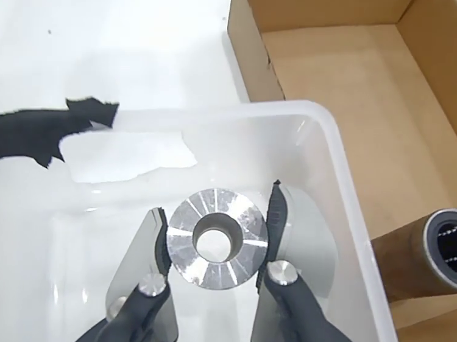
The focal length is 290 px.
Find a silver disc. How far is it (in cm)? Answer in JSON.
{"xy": [214, 209], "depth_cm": 11.6}
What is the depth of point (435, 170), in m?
0.264
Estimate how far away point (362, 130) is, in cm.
27.0
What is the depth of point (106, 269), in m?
0.211
